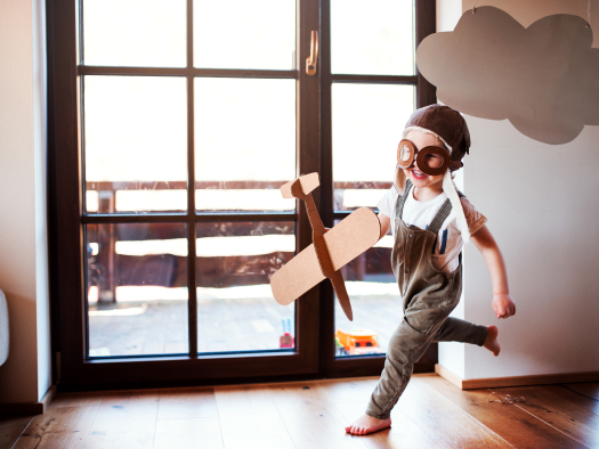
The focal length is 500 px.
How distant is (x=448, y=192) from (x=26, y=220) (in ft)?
3.99

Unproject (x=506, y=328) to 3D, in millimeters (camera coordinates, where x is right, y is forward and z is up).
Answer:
(702, 1700, -355)

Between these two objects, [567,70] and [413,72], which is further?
[413,72]

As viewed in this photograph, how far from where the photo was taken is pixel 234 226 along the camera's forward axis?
1.76 meters

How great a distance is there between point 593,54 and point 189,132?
123 cm

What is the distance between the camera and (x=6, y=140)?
149 cm

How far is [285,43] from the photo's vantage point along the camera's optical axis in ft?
5.80

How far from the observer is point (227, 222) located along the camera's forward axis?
68.8 inches

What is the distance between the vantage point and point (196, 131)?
1.73 metres

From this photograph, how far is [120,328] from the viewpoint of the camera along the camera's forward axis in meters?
1.75

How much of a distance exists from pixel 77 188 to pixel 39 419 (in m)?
0.71

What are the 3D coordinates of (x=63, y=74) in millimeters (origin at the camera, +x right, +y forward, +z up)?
(-764, 1642, 486)

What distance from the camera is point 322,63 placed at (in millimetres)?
1765

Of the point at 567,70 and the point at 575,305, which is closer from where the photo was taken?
the point at 567,70

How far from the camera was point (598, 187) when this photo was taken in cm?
175

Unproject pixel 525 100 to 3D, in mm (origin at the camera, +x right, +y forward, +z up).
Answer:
(596, 1317, 326)

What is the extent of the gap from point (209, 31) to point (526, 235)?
128 centimetres

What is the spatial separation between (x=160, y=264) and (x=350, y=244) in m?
0.89

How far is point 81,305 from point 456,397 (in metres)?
1.27

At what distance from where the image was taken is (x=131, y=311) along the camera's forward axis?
1.74m
